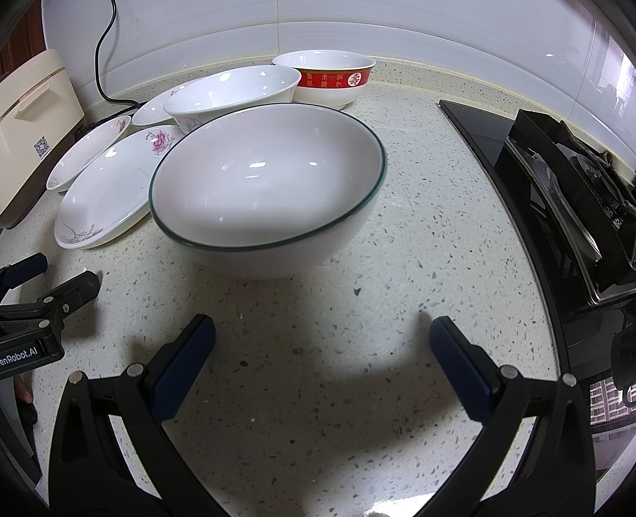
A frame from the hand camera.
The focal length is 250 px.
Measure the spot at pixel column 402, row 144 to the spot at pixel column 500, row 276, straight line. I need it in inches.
5.4 inches

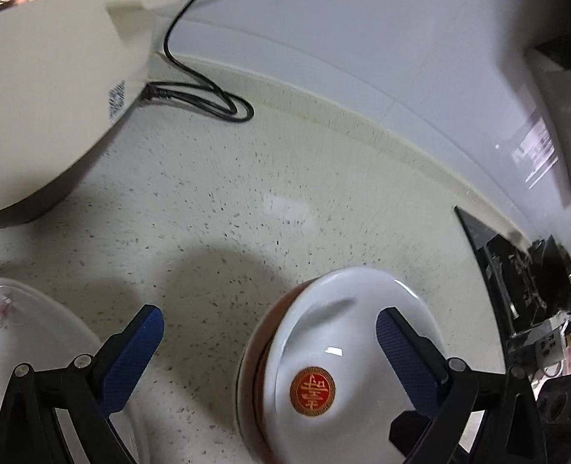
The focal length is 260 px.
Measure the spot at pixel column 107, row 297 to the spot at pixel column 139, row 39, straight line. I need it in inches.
7.4 inches

